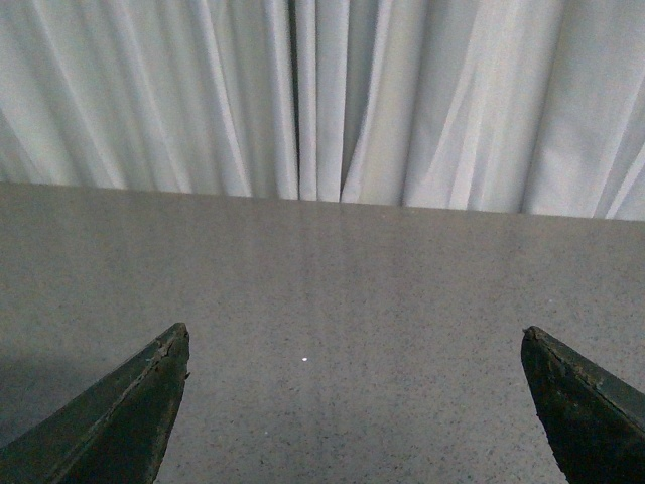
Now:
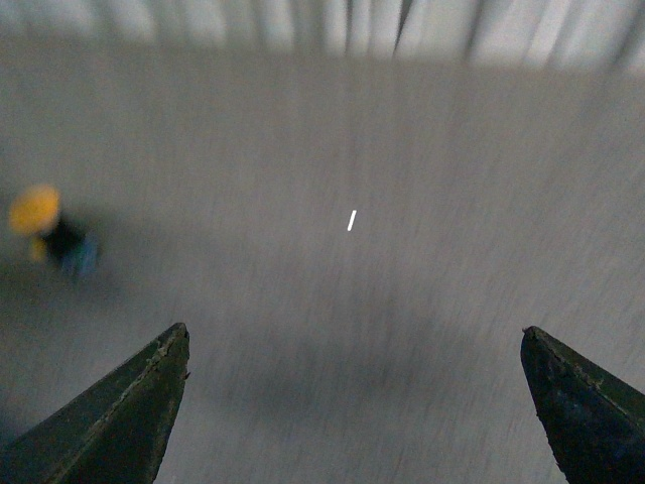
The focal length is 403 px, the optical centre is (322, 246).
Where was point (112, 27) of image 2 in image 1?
[82, 179]
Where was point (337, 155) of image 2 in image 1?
[291, 295]
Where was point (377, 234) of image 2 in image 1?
[331, 371]
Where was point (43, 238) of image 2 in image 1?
out of view
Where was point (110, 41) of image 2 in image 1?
[79, 192]
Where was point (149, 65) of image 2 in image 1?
[115, 213]
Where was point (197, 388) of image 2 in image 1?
out of view
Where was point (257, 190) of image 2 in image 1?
[215, 331]
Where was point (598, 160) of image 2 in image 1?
[520, 292]
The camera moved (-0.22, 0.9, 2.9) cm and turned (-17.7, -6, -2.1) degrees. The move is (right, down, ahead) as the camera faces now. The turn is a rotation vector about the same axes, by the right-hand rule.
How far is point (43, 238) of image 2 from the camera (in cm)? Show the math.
Same point in image 1: out of view, so can't triangulate
Estimated depth: about 32.0 cm
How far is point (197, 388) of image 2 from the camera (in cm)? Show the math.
Same point in image 1: out of view, so can't triangulate
Estimated depth: about 28.1 cm
